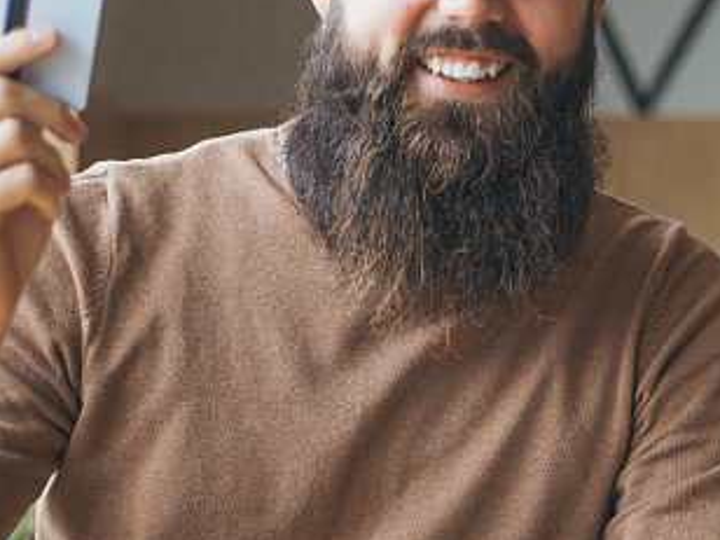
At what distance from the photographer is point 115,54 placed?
129 inches

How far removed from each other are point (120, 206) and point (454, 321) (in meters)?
0.27

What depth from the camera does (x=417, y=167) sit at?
1.43m

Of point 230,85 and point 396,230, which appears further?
point 230,85

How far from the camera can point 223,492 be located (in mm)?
1262

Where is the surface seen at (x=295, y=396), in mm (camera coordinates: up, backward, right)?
(-93, -1292, -47)

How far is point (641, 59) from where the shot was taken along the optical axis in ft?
11.0

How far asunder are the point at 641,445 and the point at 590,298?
139mm

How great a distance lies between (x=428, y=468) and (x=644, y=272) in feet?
0.80

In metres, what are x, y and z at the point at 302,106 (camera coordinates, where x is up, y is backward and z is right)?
(0.14, -1.49, -0.05)

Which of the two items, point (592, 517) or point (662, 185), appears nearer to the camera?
point (592, 517)

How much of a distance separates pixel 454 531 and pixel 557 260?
248 millimetres

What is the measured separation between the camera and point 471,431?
129 centimetres

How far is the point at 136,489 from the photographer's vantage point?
1.27 metres

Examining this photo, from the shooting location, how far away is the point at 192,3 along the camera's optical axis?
3.33 meters

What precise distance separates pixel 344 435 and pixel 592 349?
0.68 ft

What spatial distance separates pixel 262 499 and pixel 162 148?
213 cm

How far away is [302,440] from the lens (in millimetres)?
1275

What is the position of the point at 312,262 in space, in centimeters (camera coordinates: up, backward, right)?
(1, -136, -4)

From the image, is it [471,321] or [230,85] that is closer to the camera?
[471,321]

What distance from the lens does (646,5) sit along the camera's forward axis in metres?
3.34
